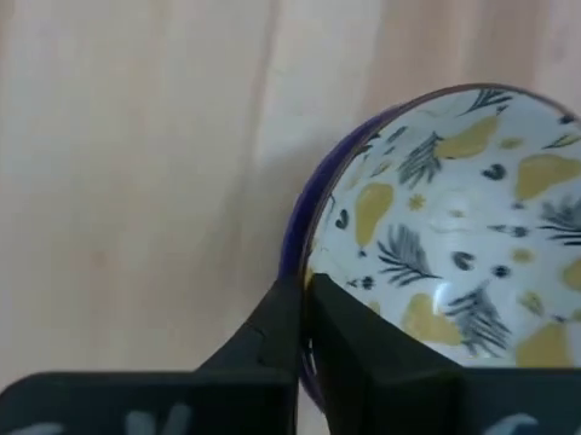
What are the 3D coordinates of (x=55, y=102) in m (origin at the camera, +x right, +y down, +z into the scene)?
(-0.086, -0.042, 0.137)

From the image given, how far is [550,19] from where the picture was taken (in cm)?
19.6

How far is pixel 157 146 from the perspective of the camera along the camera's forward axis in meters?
0.15

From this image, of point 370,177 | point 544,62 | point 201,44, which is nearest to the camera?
point 370,177

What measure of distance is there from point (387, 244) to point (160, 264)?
0.09 m

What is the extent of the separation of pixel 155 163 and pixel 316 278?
0.08 m

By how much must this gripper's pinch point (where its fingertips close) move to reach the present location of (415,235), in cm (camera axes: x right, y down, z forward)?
(4.1, -1.3, 3.3)

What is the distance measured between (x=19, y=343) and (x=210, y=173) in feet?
0.31

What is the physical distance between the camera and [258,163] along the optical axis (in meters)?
0.16

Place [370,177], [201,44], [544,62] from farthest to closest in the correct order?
1. [544,62]
2. [201,44]
3. [370,177]

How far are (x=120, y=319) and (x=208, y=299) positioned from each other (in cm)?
3.4

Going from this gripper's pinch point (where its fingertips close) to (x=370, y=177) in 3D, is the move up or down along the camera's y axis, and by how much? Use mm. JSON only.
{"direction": "up", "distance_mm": 32}

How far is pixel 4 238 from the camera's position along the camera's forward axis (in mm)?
133

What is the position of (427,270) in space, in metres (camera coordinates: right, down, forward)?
(0.049, 0.019, 0.144)

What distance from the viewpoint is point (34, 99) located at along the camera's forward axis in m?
0.14

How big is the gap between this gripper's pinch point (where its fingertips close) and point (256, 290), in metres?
0.05

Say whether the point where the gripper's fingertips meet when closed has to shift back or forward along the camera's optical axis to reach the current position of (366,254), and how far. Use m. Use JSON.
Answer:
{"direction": "forward", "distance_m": 0.026}

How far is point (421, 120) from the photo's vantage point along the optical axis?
0.12 meters

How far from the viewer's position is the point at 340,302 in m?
0.09

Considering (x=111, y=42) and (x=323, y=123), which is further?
(x=323, y=123)

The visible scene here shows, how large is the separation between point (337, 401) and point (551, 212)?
0.342 ft

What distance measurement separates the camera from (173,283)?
15.0cm

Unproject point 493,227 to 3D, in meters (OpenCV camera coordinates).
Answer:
(0.071, 0.004, 0.142)

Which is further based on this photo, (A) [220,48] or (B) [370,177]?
(A) [220,48]

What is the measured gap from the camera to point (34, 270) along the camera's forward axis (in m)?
0.14

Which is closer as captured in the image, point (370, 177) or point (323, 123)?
point (370, 177)
